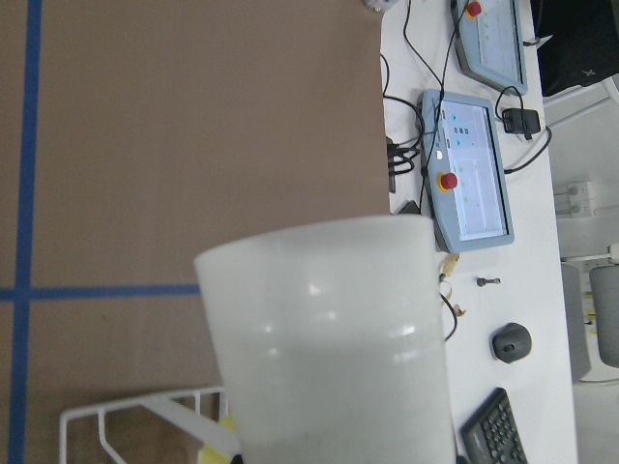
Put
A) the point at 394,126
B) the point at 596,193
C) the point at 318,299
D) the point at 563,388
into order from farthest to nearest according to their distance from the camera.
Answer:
the point at 596,193 → the point at 563,388 → the point at 394,126 → the point at 318,299

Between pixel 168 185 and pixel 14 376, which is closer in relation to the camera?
pixel 14 376

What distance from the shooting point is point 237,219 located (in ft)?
1.456

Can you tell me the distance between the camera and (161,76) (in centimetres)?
41.4

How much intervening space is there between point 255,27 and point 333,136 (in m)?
0.147

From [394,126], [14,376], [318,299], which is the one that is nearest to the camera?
[318,299]

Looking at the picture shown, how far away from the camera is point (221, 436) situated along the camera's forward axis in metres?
0.269

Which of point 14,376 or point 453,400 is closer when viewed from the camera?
point 14,376

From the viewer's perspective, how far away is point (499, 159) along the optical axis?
89.2 cm

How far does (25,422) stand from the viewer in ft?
1.050

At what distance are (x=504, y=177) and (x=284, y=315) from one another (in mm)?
892

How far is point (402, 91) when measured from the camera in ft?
2.570

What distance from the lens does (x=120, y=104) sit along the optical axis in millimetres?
388

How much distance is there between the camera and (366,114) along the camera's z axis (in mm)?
572

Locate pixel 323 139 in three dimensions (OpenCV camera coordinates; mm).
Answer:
(15, -107, 524)

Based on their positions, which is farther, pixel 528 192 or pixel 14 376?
pixel 528 192

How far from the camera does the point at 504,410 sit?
83.0 cm

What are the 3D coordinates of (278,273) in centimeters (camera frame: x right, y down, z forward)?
(-0.8, 1.0, 10.3)

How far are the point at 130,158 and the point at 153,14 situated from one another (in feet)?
0.466

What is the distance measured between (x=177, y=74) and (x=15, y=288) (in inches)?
9.13

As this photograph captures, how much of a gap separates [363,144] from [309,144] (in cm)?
8.7

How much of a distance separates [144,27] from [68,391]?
0.318 meters

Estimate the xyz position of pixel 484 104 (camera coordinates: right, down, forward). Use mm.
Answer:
(344, -250, 888)
